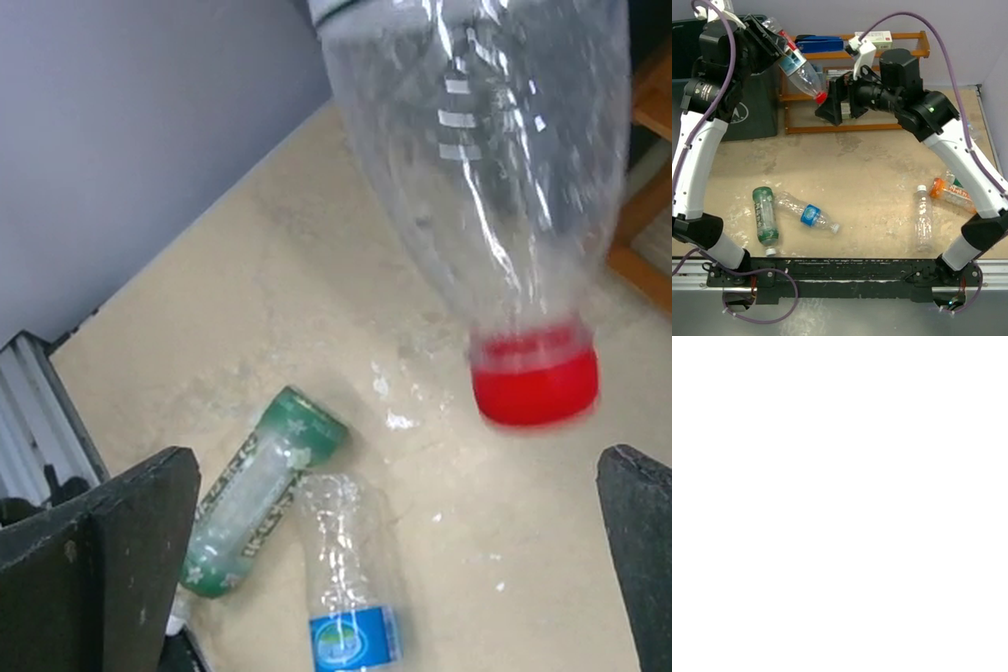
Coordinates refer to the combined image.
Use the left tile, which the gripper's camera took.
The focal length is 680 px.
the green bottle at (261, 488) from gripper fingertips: 402 millimeters.
